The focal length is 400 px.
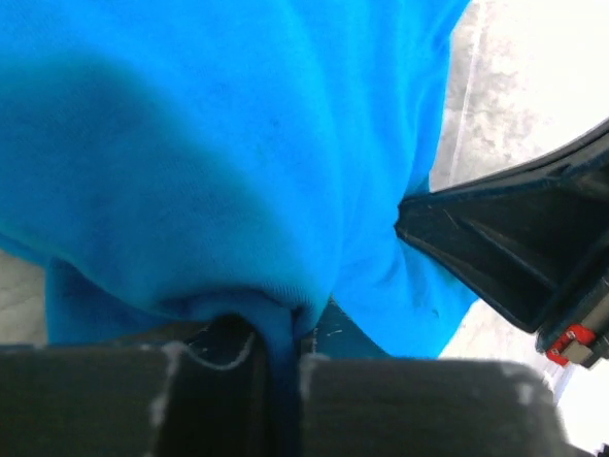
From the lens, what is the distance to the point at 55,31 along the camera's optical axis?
0.300 ft

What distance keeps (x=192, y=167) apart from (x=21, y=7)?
4.9 centimetres

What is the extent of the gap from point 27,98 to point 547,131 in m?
0.451

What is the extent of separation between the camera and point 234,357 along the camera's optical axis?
70mm

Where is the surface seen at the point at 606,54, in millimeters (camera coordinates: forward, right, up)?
(533, 410, 236)

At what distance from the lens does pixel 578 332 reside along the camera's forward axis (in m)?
0.139

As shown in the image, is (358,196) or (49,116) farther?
(358,196)

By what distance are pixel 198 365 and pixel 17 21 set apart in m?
0.092

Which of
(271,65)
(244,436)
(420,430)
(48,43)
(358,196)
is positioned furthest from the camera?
(358,196)

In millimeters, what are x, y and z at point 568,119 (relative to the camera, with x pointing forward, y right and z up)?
(460, 308, 128)

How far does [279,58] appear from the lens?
125 mm

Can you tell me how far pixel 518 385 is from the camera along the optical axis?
0.104ft

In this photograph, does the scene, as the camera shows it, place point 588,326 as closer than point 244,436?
No

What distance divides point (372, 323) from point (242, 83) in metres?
0.113

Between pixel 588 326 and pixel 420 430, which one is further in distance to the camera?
pixel 588 326

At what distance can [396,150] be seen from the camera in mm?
172

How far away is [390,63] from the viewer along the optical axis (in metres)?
0.164

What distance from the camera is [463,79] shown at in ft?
0.844

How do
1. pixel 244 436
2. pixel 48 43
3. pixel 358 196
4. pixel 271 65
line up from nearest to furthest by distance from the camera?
pixel 244 436 < pixel 48 43 < pixel 271 65 < pixel 358 196

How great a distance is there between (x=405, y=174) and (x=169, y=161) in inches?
4.43

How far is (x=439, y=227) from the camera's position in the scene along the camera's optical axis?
0.181 metres

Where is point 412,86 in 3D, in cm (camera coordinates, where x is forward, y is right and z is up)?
(18.8, 5.1, 6.7)
